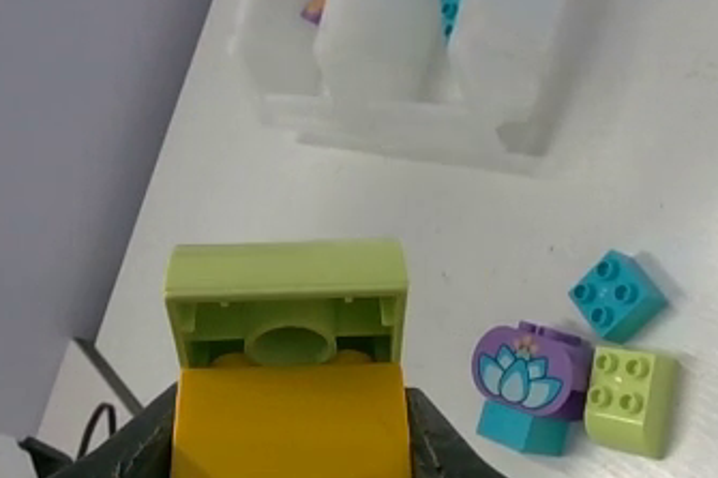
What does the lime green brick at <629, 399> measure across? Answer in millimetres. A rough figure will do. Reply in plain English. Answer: Close to 36 millimeters.
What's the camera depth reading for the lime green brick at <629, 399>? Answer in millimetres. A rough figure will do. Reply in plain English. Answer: The lime green brick at <629, 399> sits about 381 millimeters away.
